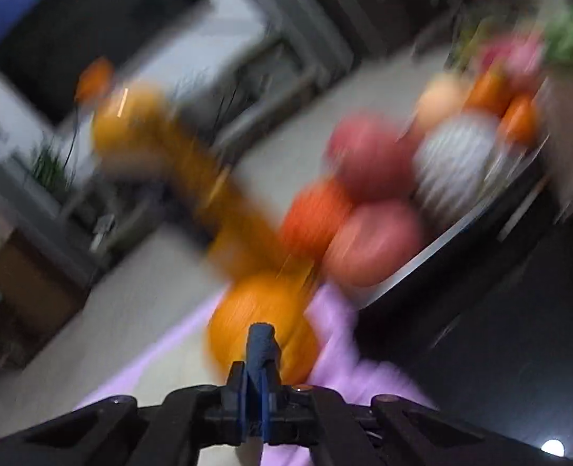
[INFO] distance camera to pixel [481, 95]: 30 centimeters
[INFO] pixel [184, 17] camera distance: 195 centimeters
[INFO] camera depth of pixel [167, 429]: 7 centimeters
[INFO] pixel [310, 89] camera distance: 225 centimeters
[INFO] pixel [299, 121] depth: 210 centimeters
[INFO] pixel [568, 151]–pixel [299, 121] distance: 195 centimeters
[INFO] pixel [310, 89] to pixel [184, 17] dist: 86 centimeters
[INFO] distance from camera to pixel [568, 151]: 23 centimeters
